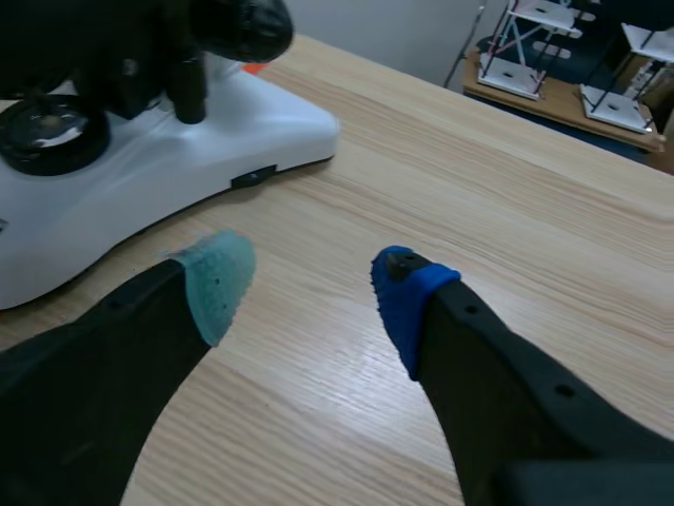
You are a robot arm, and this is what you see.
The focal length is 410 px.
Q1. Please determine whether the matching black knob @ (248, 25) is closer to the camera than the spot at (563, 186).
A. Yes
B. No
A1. A

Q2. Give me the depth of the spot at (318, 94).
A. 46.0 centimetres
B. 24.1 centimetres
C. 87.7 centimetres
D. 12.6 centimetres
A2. A

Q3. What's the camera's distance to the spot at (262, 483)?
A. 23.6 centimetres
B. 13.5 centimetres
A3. A

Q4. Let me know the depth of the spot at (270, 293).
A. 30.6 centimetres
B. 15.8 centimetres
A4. A

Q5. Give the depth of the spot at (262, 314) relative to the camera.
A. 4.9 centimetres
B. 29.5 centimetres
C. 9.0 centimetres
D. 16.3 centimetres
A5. B

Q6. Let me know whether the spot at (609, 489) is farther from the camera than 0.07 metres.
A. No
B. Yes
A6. A

